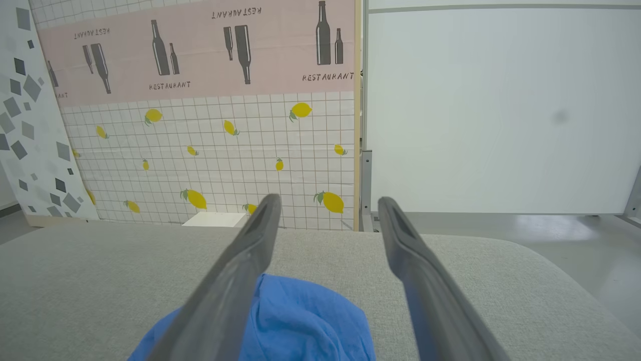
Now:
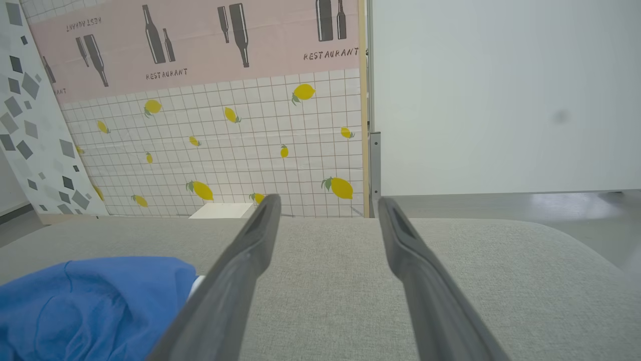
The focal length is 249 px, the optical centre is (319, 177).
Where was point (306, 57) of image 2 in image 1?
[305, 78]
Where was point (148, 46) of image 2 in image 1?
[154, 59]
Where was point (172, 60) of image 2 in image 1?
[176, 73]
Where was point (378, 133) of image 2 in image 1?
[370, 151]
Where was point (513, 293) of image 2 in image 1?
[481, 301]
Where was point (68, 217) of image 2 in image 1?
[57, 219]
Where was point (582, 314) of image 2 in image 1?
[540, 322]
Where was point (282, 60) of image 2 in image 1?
[282, 79]
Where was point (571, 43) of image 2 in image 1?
[549, 77]
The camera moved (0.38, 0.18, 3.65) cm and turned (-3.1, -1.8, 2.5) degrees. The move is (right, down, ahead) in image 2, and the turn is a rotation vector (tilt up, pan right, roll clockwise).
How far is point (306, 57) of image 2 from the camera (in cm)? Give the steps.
In image 1: (305, 78)
Lens distortion: small
Corrected for the turn = (305, 78) rotated by (3.1, 1.8, -2.5) degrees = (308, 63)
Parallax in y = 63 - 57 = 6 px, too small to triangulate
Estimated depth ≈ 79.8 cm
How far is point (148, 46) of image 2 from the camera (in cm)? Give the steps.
In image 1: (154, 59)
Lens distortion: small
Corrected for the turn = (154, 59) rotated by (3.1, 1.8, -2.5) degrees = (156, 52)
Parallax in x = 156 - 148 = 8 px, too small to triangulate
Estimated depth ≈ 85.9 cm
